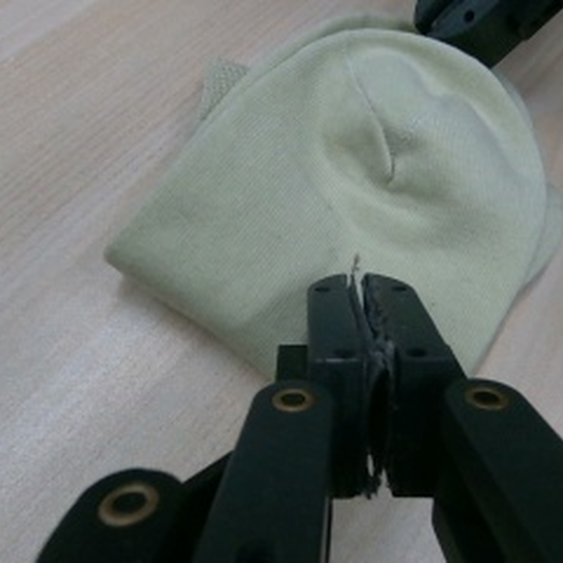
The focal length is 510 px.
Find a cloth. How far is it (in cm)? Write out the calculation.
Location: (360, 158)
Opposite edges: (251, 361), (455, 49)
Size in the image = √((455 − 251)² + (361 − 49)²) = 373 px
True size ≈ 8.7 cm
Depth = focal length × true size ÷ size in the image = 510 × 8.7 ÷ 373 = 11.9 cm
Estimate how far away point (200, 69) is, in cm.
14.6
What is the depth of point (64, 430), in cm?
10.5
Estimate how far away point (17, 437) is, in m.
0.103
